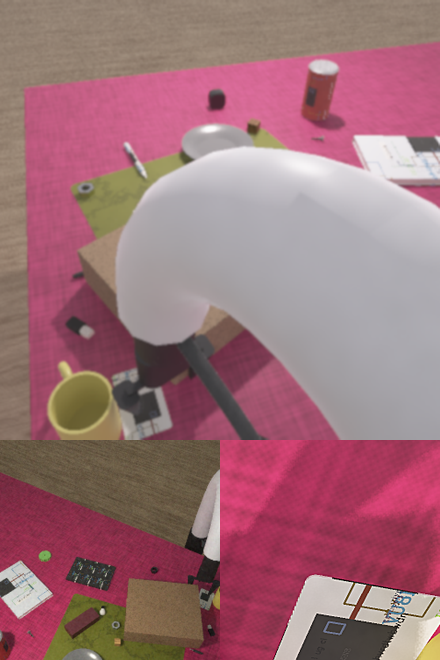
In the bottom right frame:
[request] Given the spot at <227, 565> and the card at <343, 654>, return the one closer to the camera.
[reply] The spot at <227, 565>
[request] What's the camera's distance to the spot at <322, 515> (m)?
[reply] 0.149 m
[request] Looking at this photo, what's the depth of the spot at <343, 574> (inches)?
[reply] 6.5 in
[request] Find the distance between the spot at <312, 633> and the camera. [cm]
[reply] 17.8 cm
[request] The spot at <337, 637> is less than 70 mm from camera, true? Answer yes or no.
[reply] No
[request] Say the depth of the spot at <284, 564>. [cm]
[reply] 15.8 cm
